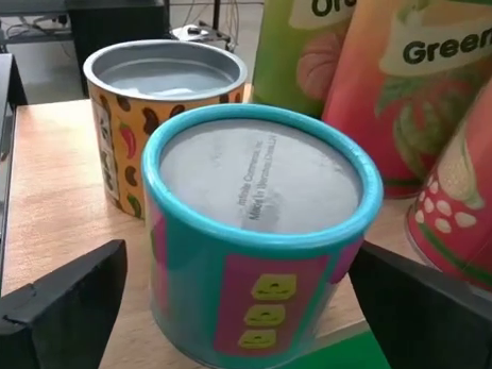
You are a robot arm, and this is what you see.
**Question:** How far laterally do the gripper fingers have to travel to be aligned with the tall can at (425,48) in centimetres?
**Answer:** 7.2 cm to the right.

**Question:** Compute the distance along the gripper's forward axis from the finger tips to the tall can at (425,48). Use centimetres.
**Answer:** About 4.3 cm.

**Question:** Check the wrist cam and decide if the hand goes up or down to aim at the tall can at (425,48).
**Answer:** Up.

